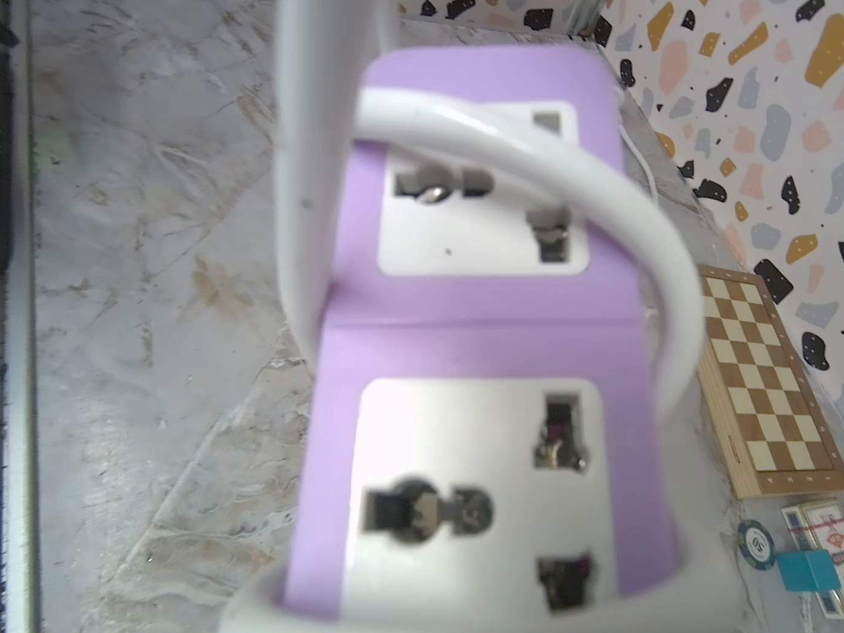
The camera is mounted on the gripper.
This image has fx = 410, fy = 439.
The actual length of the wooden chessboard at (780, 450) is close to 238 mm.
The poker chip at (755, 544) has a depth from the camera of 374 mm.
